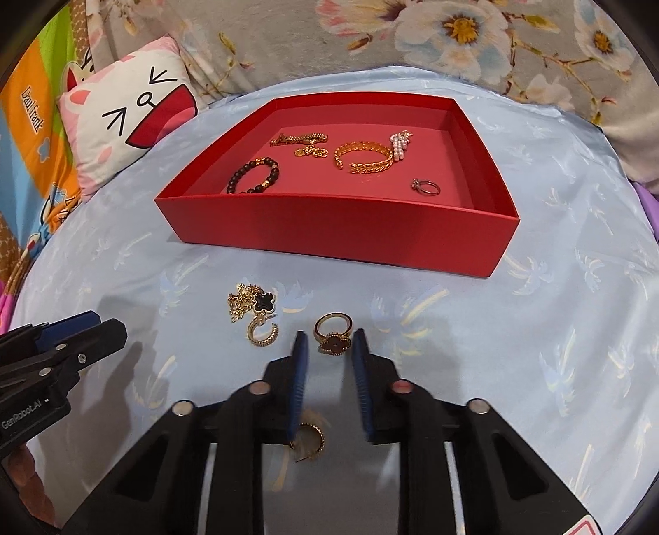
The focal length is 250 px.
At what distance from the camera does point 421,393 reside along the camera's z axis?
73 mm

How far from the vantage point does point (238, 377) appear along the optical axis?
0.124m

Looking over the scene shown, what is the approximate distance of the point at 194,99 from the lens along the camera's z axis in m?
0.427

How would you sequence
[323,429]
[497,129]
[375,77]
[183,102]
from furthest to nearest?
[183,102], [375,77], [497,129], [323,429]

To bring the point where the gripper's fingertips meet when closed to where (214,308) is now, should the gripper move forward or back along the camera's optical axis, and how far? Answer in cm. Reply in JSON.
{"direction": "forward", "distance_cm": 2.3}

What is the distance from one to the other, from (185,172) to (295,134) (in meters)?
0.171

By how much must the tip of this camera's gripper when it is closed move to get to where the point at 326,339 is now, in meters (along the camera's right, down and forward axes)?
(-0.004, -0.004, 0.003)

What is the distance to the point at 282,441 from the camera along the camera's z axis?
65 millimetres

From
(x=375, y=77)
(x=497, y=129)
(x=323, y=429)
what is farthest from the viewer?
(x=375, y=77)

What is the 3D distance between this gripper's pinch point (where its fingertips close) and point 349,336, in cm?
1.1

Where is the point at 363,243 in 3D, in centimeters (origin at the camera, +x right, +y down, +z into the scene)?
(1.8, -1.9, 14.6)

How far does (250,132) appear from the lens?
258 millimetres

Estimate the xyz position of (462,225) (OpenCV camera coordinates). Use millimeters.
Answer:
(66, -26, 115)

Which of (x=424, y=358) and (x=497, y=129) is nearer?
(x=424, y=358)

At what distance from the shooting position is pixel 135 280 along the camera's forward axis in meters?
0.176

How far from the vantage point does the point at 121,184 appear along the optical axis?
0.338 meters

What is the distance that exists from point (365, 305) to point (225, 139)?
21.9 centimetres

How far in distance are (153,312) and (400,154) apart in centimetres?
25.7

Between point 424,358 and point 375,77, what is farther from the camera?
point 375,77

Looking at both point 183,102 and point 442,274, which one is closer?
point 442,274

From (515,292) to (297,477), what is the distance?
16.3cm

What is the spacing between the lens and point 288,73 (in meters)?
0.423

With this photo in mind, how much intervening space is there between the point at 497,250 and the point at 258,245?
5.99 inches

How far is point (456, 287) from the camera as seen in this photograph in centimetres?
14.1

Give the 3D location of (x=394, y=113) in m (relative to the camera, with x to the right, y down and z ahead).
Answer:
(0.081, -0.210, 0.272)

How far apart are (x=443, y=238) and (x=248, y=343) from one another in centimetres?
12.1

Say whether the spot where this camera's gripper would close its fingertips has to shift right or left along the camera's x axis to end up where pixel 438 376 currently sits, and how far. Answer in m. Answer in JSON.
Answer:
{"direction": "right", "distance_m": 0.052}
